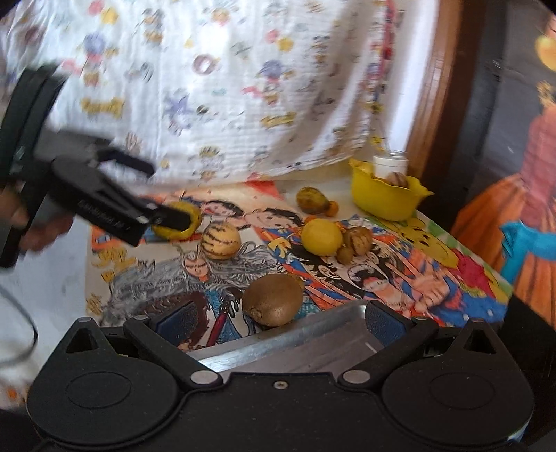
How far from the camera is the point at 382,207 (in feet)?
1.798

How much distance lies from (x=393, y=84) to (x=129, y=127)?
66.4 centimetres

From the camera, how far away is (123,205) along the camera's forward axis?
14.6 centimetres

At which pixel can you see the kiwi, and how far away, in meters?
(273, 301), 0.245 meters

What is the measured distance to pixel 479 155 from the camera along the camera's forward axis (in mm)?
635

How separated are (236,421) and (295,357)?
0.675 ft

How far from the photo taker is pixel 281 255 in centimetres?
36.7

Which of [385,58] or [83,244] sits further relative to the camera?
[385,58]

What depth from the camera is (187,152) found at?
1.269 feet

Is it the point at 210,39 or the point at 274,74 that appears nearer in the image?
the point at 210,39

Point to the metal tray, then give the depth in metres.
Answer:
(295, 348), 0.241 metres

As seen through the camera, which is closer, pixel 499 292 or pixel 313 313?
pixel 313 313

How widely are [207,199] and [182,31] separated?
30.8cm

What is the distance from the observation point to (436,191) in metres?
0.771

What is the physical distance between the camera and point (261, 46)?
0.343 metres

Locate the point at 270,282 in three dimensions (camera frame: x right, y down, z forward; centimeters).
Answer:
(-1.0, 4.3, 25.6)

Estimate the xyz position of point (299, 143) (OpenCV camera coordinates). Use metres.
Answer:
(0.040, -0.202, 0.521)

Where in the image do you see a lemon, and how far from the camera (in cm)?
(321,236), 37.5 cm

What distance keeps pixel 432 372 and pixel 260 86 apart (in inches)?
17.74

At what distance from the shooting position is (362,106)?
1.777ft
